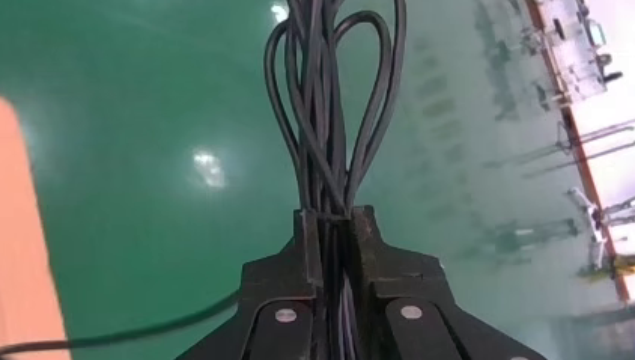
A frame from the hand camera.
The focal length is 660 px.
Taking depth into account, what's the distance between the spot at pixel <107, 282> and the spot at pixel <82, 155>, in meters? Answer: Close to 0.126 meters.
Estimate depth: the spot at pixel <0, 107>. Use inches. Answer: Somewhere near 22.5 inches.
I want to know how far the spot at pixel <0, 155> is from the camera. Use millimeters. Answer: 549 millimeters from the camera.
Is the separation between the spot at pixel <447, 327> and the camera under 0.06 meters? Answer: No
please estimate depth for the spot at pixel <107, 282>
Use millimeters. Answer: Maybe 600 millimeters.
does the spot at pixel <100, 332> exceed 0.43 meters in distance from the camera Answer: Yes
